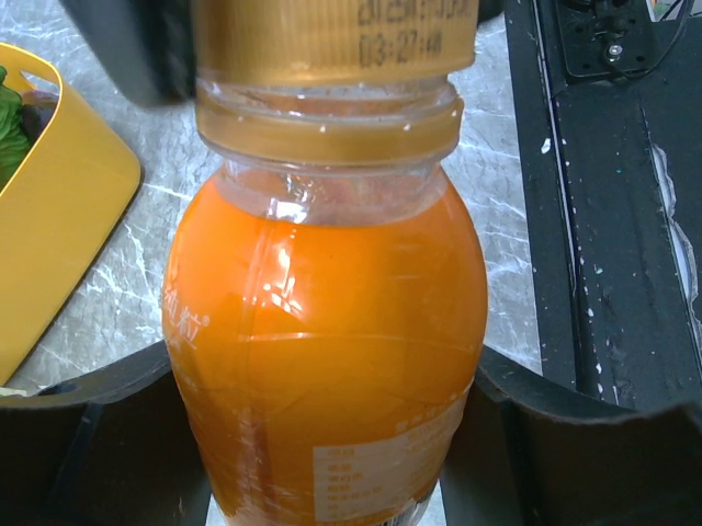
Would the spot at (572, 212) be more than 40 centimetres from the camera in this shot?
No
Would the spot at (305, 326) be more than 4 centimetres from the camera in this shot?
Yes
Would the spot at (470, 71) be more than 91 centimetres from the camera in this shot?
No
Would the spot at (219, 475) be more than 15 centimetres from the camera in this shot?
No
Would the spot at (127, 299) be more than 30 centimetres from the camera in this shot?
Yes
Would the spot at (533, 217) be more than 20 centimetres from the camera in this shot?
Yes
